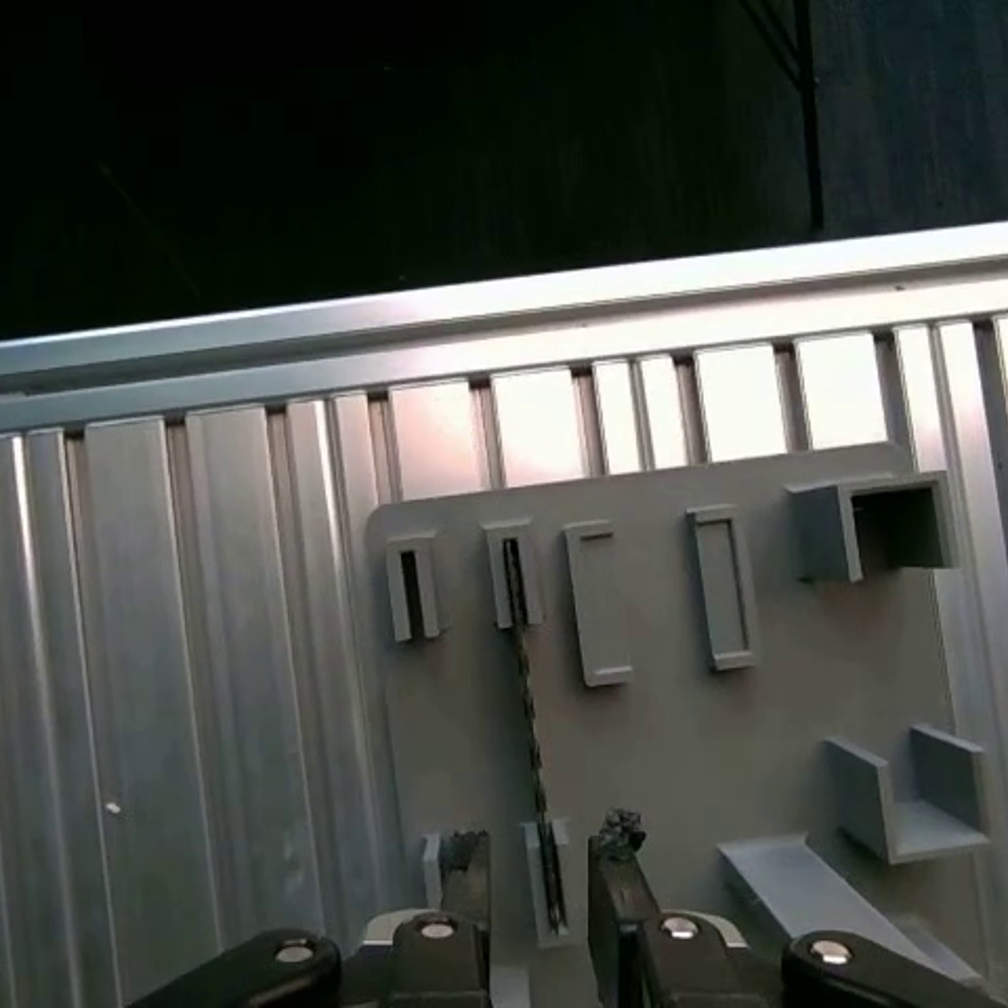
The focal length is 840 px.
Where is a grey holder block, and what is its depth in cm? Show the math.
Position in the image: (939, 820)
Endpoints: (837, 804), (980, 786)
Size in pixels = sqrt((980 - 837)**2 + (804 - 786)**2) = 144 px
Physical size ~ 4.7 cm
Depth = focal length * physical size / size in pixels = 840 * 4.7 / 144 = 27.4 cm
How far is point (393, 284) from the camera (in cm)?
116.3
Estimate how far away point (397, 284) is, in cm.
116.3
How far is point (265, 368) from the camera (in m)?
0.322
